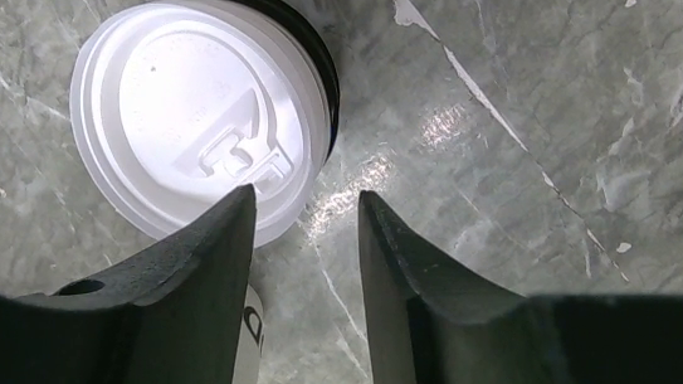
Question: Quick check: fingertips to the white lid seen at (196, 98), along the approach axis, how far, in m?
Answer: 0.03 m

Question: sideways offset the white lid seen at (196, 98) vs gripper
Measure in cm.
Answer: left 4 cm

